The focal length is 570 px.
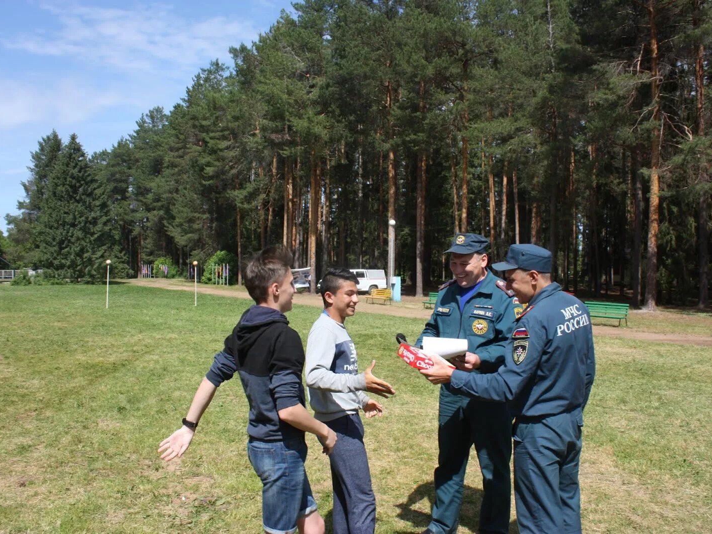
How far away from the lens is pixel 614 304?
1783cm

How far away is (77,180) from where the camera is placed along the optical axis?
49466 mm

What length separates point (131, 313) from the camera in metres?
20.8

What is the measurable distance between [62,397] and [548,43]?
3009cm

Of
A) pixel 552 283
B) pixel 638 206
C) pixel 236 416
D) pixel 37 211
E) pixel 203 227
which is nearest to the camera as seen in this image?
pixel 552 283

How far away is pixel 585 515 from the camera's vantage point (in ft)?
14.2

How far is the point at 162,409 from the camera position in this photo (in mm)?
7494

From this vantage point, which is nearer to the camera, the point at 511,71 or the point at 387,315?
the point at 387,315

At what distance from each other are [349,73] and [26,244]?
197ft

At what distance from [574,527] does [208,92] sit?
153ft

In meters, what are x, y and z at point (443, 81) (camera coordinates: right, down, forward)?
(4.42, -9.40, 28.61)

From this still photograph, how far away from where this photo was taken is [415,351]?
315cm

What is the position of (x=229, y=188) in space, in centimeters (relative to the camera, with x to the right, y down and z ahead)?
(-1107, -686, 5003)

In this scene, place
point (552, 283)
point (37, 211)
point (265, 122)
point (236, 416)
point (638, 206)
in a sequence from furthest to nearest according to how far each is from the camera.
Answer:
point (37, 211)
point (265, 122)
point (638, 206)
point (236, 416)
point (552, 283)

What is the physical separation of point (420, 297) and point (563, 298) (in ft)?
98.0

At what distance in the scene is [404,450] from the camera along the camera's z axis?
585 cm

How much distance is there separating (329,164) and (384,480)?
33.8 meters

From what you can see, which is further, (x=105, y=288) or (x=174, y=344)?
(x=105, y=288)

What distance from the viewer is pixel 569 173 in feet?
107

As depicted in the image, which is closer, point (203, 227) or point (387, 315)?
point (387, 315)

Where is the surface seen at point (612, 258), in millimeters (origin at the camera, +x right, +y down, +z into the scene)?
(20284, -695, 44255)

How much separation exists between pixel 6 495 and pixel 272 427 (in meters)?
3.34

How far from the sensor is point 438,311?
399 cm
